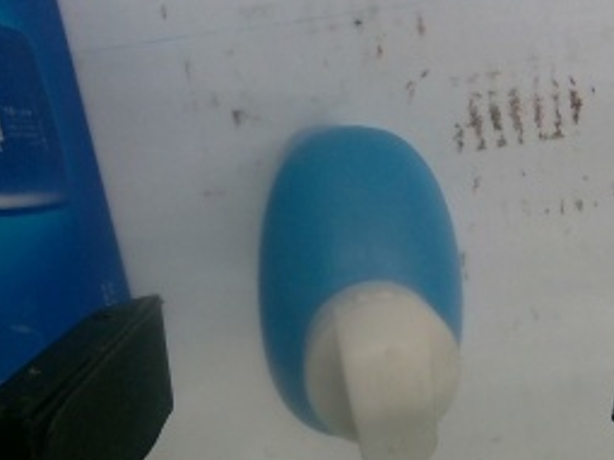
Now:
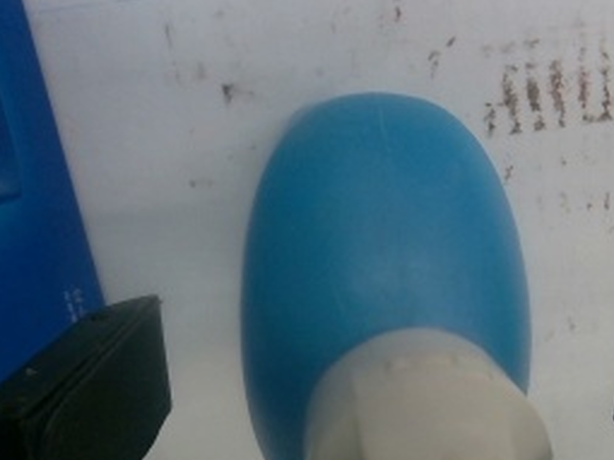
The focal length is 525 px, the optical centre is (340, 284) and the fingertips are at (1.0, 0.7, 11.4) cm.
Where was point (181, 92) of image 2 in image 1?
[198, 117]
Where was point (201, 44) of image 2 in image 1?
[214, 77]
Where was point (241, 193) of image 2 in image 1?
[249, 202]
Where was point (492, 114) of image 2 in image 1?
[461, 133]
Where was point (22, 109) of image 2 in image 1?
[70, 133]
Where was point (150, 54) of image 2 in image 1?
[172, 86]
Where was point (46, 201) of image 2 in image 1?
[87, 208]
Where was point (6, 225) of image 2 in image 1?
[61, 226]
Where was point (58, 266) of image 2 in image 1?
[96, 262]
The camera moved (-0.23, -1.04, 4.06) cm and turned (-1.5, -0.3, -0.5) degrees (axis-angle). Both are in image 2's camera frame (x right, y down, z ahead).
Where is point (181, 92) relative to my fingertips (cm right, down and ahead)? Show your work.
Same point in image 1: (198, 117)
Lens distortion: small
With the camera's turn undone = (198, 117) rotated by (1.5, 0.3, 0.5) degrees = (201, 101)
Shift in x = 201 − 181 = 20 px
Pixels from centre = 201 − 340 = -139 px
Depth = (focal length × move right − pixels from centre × move ahead) / shift = (525 × (-0.23) − (-139) × 4.06) / 20 = (-120.75 − (-564.34)) / 20 = 443.59 / 20 = 22.2 cm
Right of the camera = (x − centre x) × depth / focal length = (181 − 340) × 22.2 / 525 = -6.7 cm
Down from the camera = (y − centre y) × depth / focal length = (92 − 284) × 22.2 / 525 = -8.1 cm
Offset = (right, down, depth) − fingertips = (-6.7, -8.1, 22.2) − (1.0, 0.7, 11.4) = (-7.7, -8.8, 10.8) cm
Between the fingers? no
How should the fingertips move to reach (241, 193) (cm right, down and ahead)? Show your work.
Same point in image 1: (249, 202)
Lens distortion: small, but the shift is too small to rely on once the turn is undone
Depth by eye ≈ 23.9 cm
Right of the camera = (x − centre x) × depth / focal length = (241 − 340) × 23.9 / 525 = -4.5 cm
Down from the camera = (y − centre y) × depth / focal length = (193 − 284) × 23.9 / 525 = -4.1 cm
Offset = (right, down, depth) − fingertips = (-4.5, -4.1, 23.9) − (1.0, 0.7, 11.4) = (-5.5, -4.8, 12.5) cm
Between the fingers? no
